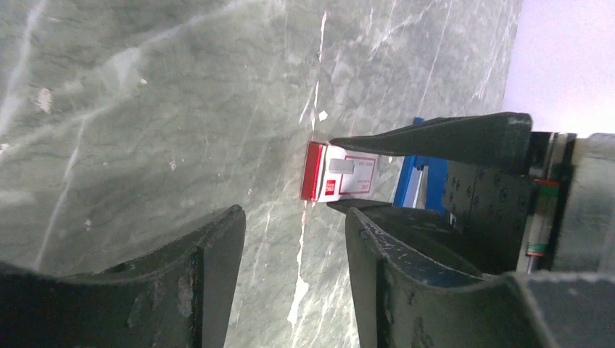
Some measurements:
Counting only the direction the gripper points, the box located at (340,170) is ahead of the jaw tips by 5.4 centimeters.
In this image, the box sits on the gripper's right.
